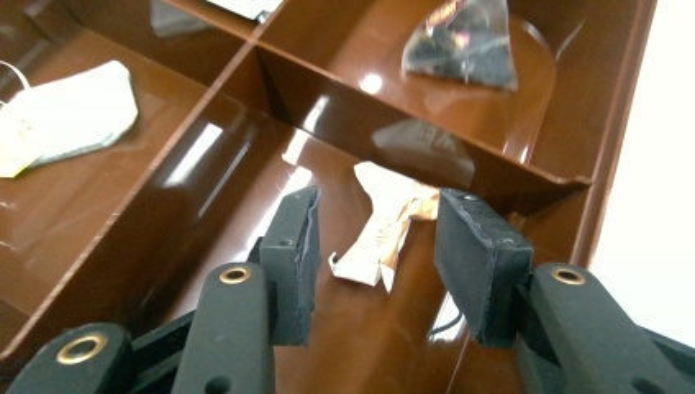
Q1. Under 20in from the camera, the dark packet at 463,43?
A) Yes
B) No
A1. A

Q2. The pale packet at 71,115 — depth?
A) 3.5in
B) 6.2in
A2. B

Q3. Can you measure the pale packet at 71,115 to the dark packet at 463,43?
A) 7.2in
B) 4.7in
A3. A

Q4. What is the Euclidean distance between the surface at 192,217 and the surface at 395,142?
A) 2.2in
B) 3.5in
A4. B

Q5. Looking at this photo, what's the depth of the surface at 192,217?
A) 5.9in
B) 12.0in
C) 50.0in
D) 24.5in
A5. A

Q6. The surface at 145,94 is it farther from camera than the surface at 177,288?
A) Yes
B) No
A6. A

